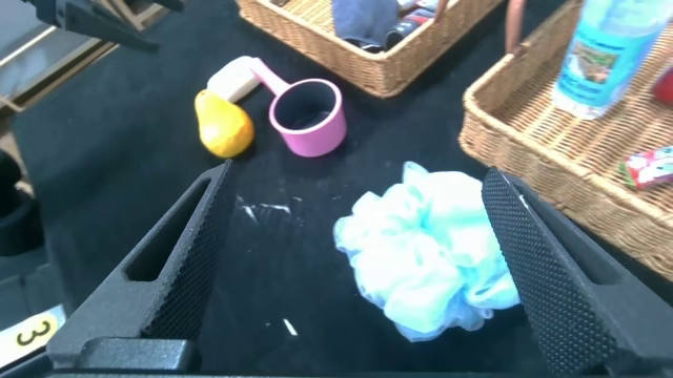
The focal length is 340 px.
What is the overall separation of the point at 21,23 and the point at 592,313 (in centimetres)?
284.6

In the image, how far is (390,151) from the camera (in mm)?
412

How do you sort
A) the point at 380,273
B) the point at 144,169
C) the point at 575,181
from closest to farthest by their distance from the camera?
the point at 380,273
the point at 575,181
the point at 144,169

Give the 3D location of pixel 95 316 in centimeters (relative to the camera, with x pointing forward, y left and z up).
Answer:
(7.0, 4.9, -2.6)

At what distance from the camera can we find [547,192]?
12.90 inches

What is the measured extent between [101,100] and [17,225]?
0.847 feet

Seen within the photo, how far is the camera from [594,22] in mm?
287

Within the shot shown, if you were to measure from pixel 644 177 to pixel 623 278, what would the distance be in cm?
31.0

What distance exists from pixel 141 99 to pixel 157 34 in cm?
18.8

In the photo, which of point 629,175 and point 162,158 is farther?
point 162,158

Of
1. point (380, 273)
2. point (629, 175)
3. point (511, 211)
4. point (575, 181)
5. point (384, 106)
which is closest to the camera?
point (511, 211)

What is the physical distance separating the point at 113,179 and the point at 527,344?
1.828 ft

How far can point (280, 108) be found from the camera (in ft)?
1.43

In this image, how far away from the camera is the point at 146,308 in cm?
7.2

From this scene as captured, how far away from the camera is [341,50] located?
0.45 meters

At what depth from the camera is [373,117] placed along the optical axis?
44.5 centimetres

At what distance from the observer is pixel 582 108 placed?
0.35 metres

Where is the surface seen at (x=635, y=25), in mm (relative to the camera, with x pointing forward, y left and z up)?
(272, -242, 134)

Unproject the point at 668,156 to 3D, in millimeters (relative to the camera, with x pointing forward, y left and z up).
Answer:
(292, -288, 31)

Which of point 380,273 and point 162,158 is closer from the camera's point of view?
point 380,273

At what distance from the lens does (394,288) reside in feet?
0.81

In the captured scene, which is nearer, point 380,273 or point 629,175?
point 380,273

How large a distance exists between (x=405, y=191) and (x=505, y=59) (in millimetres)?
202
